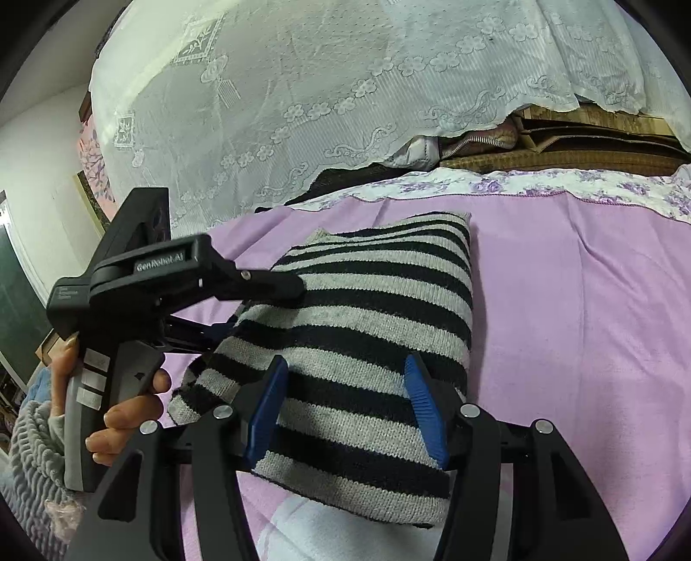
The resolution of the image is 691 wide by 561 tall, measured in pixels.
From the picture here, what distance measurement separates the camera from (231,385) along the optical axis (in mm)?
130

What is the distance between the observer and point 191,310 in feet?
1.144

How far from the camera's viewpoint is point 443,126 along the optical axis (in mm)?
396

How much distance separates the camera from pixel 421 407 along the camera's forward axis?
0.295 ft

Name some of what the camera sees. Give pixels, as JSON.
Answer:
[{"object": "white lace cover", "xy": [346, 86]}]

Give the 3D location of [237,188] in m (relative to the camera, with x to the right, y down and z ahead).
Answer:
(-0.303, -0.290, 0.650)

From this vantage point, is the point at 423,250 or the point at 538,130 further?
the point at 538,130

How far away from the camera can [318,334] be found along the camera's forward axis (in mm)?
137

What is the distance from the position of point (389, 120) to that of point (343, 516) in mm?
564

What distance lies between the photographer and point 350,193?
465 mm

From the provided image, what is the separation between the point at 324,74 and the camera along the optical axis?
40.6 centimetres

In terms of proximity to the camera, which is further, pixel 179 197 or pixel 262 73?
pixel 179 197

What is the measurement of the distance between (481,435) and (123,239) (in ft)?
0.664

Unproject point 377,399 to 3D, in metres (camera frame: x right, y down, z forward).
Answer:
(0.013, 0.045, 0.107)

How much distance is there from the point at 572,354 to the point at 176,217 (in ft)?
3.276

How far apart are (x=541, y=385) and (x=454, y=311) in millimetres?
70

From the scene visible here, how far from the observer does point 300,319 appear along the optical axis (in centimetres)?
15.2

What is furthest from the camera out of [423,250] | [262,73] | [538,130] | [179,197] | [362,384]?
[179,197]
